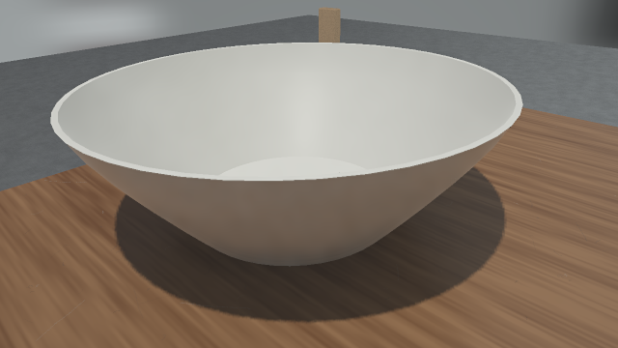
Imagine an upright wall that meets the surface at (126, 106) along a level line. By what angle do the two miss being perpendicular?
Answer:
roughly 57 degrees
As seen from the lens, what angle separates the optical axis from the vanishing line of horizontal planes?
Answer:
roughly 26 degrees
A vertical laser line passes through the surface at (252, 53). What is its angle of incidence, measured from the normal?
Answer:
roughly 64 degrees
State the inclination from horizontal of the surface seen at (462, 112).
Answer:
roughly 55 degrees
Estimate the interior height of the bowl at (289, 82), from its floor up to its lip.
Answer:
roughly 7.0 centimetres
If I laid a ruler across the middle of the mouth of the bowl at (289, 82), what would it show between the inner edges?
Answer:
roughly 22.2 centimetres
